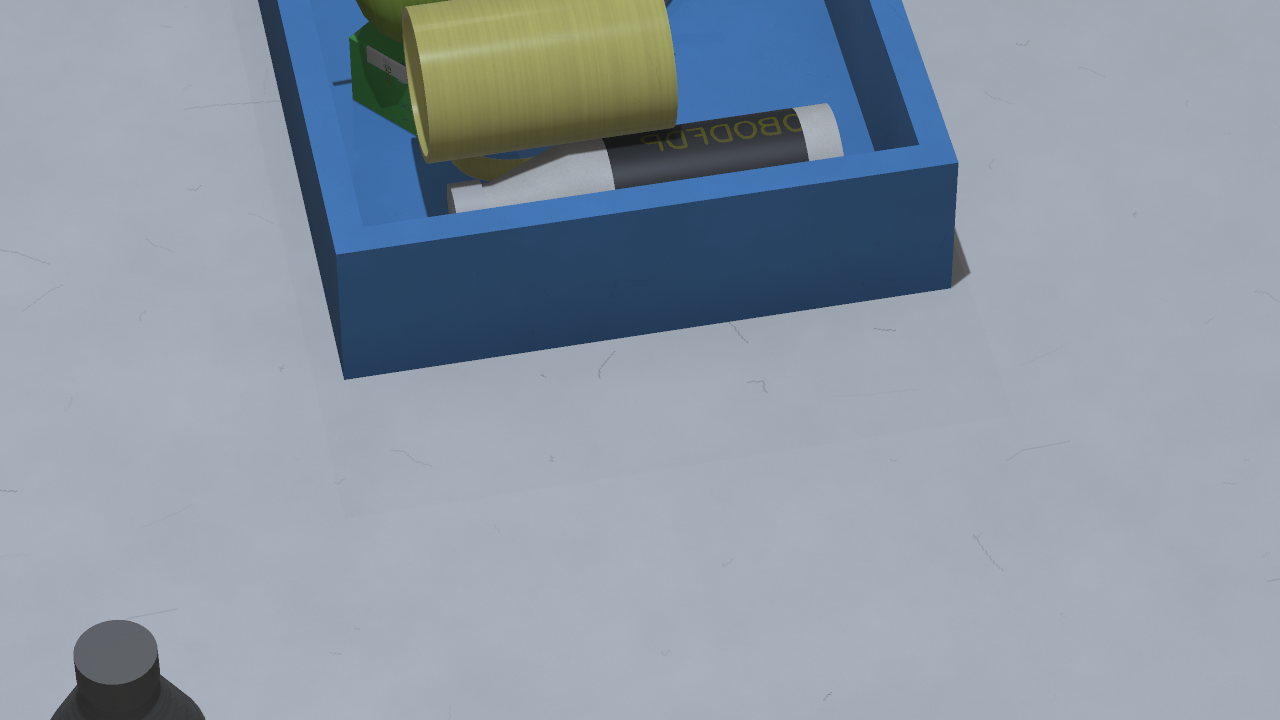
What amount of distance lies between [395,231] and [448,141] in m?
0.06

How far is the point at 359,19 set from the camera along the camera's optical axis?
2313 mm

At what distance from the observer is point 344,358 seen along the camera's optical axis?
2159 millimetres

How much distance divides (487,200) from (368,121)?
109 mm

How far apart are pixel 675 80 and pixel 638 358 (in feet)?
0.39

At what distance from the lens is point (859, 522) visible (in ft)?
6.94

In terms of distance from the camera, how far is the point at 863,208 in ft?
7.08

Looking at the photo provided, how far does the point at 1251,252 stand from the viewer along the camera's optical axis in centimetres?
221.8

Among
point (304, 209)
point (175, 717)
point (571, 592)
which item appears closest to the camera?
point (175, 717)

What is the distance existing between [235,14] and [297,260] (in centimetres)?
15.6

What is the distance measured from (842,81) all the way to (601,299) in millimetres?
187

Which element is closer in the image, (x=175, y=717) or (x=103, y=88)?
(x=175, y=717)

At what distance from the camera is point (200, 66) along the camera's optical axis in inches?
90.43

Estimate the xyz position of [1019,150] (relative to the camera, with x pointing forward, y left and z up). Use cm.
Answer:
(226.0, -16.5, 9.1)

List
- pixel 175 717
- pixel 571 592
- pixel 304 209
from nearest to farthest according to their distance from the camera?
1. pixel 175 717
2. pixel 571 592
3. pixel 304 209

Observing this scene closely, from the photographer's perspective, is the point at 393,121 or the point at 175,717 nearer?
the point at 175,717

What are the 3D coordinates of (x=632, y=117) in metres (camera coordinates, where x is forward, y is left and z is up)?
(2.170, 0.003, 0.101)

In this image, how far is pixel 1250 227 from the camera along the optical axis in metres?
2.23

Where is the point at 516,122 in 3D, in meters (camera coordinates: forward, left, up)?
(2.158, 0.051, 0.098)

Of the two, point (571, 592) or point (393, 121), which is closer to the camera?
point (571, 592)

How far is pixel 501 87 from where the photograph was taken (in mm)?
2150

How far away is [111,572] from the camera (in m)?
2.10

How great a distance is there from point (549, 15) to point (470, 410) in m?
0.17
